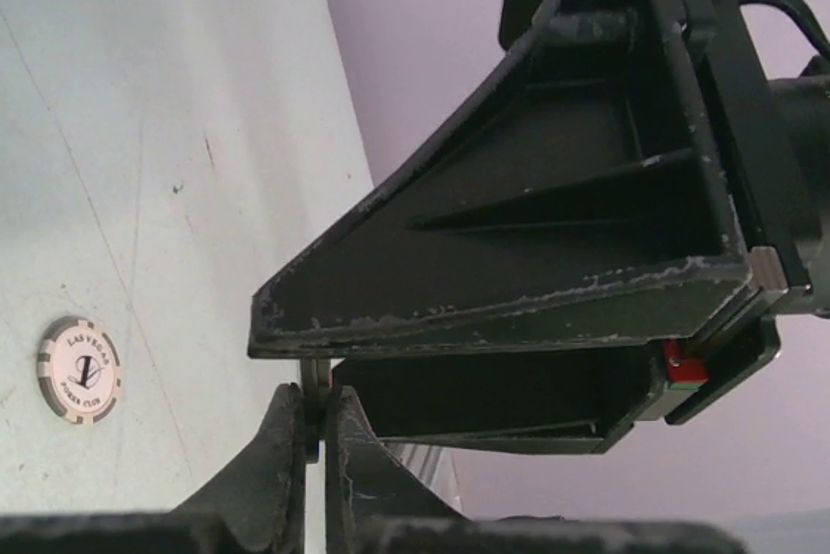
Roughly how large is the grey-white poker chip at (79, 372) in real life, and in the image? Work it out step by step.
Actual size: about 4.0 cm
Opposite edges: (79, 318), (79, 423)
Size in the image = 423 - 318 = 105 px
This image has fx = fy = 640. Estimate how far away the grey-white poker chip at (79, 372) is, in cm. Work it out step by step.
Distance from the camera = focal length * actual size / size in the image = 640 * 4.0 / 105 = 24.4 cm
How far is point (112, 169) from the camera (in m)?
0.280
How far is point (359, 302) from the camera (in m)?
0.117
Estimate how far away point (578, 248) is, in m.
0.116
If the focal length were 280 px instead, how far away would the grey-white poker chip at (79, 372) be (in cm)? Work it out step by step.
Distance from the camera = focal length * actual size / size in the image = 280 * 4.0 / 105 = 10.7 cm
